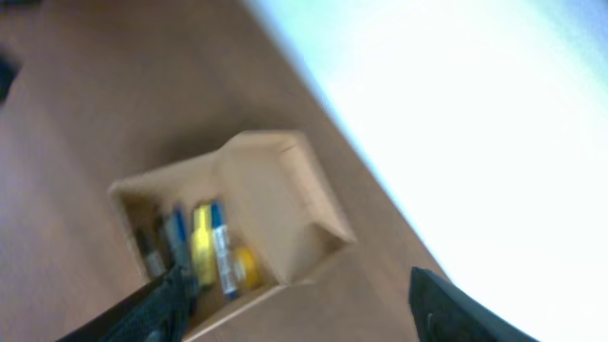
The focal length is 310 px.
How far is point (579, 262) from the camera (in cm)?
39.8
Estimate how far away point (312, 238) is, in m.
0.462
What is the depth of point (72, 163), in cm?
42.8
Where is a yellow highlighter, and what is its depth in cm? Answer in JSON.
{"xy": [201, 241], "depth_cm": 44.2}
